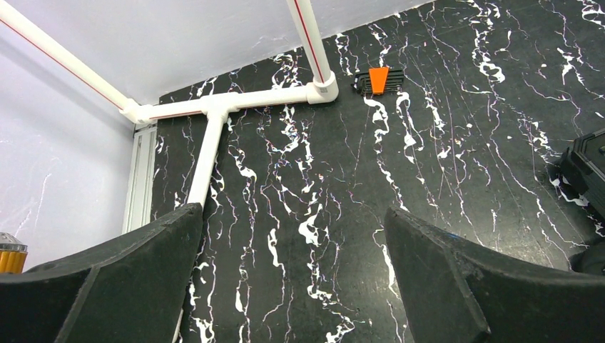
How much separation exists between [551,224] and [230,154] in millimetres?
439

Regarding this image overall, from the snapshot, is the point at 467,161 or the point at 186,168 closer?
the point at 467,161

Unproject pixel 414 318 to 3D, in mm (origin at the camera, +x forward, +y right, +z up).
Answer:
(113, 43, -53)

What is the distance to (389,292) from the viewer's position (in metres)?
0.36

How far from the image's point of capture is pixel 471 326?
3.00 inches

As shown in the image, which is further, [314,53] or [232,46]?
[232,46]

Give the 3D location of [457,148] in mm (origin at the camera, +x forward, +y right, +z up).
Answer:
(406, 213, 35)

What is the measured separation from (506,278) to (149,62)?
2.057 ft

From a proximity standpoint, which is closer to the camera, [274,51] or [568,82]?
[568,82]

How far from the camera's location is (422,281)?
0.346ft

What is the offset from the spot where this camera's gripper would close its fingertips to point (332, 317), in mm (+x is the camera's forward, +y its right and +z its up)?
(215, 44, -152)

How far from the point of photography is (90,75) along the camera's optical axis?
490 millimetres

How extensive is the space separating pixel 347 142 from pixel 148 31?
37.6 cm

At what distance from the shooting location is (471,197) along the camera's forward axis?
1.234 feet

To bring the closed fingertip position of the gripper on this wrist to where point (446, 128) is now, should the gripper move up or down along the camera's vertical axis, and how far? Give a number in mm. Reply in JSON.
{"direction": "up", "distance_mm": 81}

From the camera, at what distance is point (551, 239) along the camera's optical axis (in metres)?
0.33

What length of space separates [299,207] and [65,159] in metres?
0.38

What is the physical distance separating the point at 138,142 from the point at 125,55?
6.67 inches

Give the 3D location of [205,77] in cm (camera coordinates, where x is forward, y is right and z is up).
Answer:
(60.5, -18.0, 19.1)

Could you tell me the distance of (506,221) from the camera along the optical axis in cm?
35.4

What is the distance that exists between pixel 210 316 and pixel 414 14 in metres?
0.57

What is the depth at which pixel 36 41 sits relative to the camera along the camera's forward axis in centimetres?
42.0

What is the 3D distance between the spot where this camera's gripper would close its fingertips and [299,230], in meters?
0.28

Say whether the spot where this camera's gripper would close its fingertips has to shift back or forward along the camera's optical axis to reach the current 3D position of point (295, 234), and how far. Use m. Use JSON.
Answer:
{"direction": "forward", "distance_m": 0.270}

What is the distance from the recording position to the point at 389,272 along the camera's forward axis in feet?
1.20

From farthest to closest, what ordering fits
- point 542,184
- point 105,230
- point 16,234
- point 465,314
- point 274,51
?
point 274,51, point 105,230, point 16,234, point 542,184, point 465,314

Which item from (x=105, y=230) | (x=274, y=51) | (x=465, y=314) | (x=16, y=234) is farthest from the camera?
(x=274, y=51)
